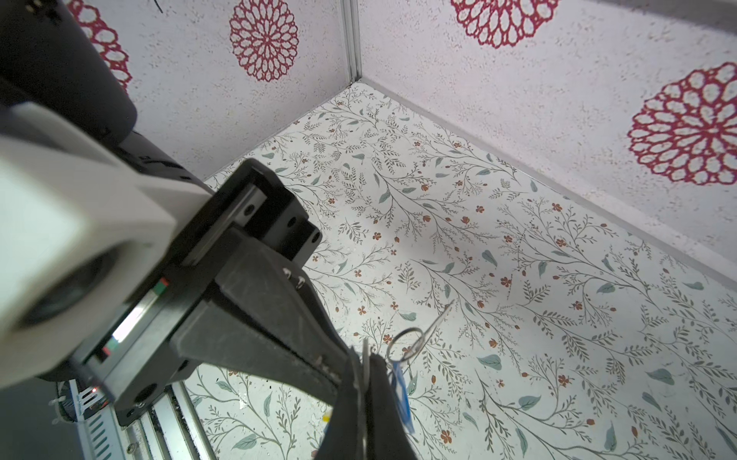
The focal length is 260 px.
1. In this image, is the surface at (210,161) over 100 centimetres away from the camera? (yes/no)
No
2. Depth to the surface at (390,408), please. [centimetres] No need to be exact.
About 7 centimetres
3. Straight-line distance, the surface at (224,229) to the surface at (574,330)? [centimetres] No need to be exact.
About 49 centimetres
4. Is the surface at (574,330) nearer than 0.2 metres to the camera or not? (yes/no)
No
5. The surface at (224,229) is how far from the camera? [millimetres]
About 113 millimetres
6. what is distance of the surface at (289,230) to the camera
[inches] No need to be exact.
About 6 inches
